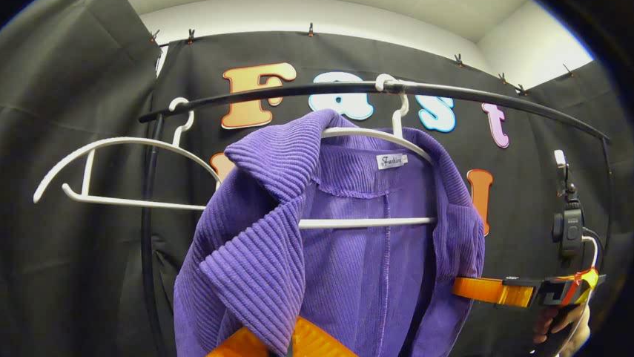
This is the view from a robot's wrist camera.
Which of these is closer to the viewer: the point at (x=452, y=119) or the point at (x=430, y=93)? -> The point at (x=430, y=93) is nearer the lens.
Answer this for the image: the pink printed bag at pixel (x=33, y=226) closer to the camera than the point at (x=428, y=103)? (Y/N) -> I don't see any pink printed bag in this image.
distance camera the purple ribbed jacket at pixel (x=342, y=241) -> Close to 20.6 cm.
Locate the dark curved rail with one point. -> (x=328, y=89)
